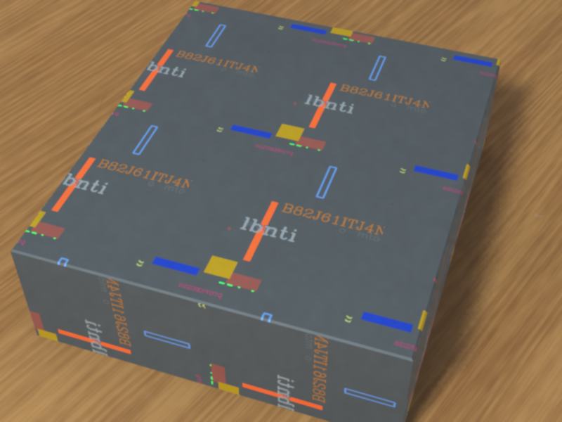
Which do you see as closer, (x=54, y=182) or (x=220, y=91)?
(x=220, y=91)

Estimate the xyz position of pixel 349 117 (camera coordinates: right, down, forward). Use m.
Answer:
(0.033, -0.045, 0.438)

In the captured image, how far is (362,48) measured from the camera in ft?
1.565

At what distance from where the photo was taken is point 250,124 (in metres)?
0.435

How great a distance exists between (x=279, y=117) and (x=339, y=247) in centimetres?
8.7

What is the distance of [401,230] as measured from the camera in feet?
1.267

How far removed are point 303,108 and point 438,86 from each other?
0.227ft

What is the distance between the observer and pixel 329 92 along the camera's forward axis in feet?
1.482

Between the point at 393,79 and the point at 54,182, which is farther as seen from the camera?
the point at 54,182

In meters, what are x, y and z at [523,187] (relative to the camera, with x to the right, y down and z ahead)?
(0.129, -0.013, 0.489)

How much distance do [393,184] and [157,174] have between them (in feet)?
0.345

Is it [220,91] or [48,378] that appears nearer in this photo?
[48,378]

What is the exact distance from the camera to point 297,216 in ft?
1.286

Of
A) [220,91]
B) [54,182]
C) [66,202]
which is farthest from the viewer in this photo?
[54,182]

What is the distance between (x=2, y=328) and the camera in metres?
0.425

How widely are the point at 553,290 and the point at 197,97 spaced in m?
0.195

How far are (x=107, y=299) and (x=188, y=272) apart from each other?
3.8cm

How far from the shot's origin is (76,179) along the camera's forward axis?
1.341 ft

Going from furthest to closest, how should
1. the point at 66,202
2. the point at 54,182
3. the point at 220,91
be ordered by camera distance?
the point at 54,182, the point at 220,91, the point at 66,202

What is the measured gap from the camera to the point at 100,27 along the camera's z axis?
59.4 cm

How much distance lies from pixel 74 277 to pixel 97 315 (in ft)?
0.077

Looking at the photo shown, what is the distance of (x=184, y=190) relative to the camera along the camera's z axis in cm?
40.3

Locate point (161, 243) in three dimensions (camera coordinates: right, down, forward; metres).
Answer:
(-0.050, 0.014, 0.381)
